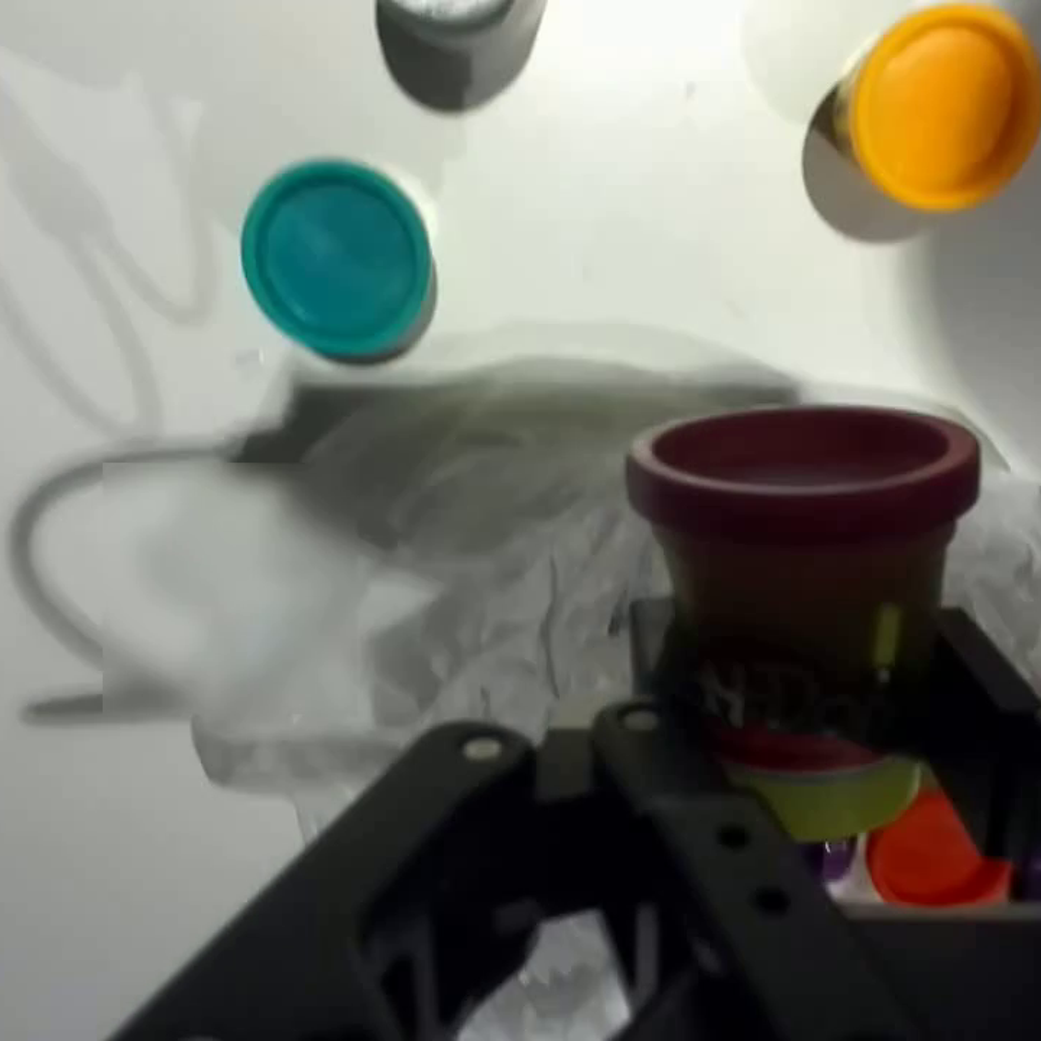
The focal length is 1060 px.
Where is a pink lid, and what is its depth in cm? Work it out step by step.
Position in the image: (788, 493)
Endpoints: (626, 475), (979, 475)
Apparent span = 979 − 626 = 353 px
True span ≈ 4.8 cm
Distance from the camera = focal length × true span ÷ apparent span = 1060 × 4.8 ÷ 353 = 14.4 cm
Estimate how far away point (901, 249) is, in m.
0.344
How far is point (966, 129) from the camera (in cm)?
28.6
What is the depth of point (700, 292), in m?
0.347
